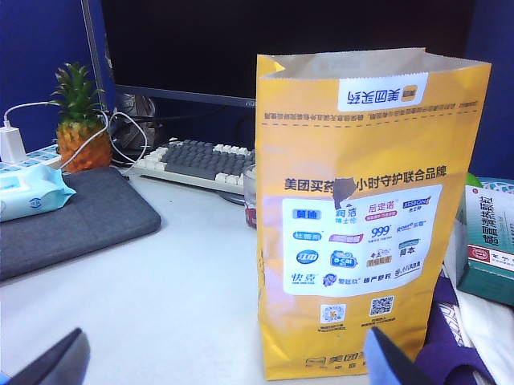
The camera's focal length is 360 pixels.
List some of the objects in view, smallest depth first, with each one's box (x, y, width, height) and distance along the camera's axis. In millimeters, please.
1. yellow paper bag: [255, 48, 235, 331], 235 mm
2. purple fabric item: [414, 277, 80, 108], 291 mm
3. green medicine box: [457, 185, 57, 121], 341 mm
4. blue wipes package: [0, 165, 75, 56], 582 mm
5. clear glass cup: [243, 164, 13, 64], 588 mm
6. dark gray mat: [0, 167, 161, 114], 597 mm
7. black computer monitor: [101, 0, 373, 107], 629 mm
8. computer keyboard: [134, 140, 121, 55], 716 mm
9. pineapple: [51, 63, 61, 109], 733 mm
10. white power adapter: [0, 124, 27, 40], 757 mm

